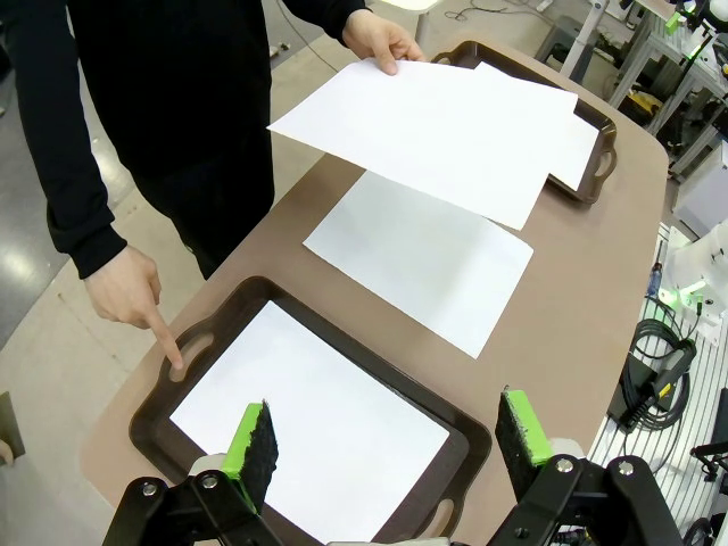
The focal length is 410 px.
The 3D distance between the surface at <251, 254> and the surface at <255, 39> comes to 359 mm.
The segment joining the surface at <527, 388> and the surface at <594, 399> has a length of 119 mm.
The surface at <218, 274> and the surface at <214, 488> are 507 mm apart.
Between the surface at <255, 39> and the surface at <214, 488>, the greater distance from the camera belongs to the surface at <255, 39>.
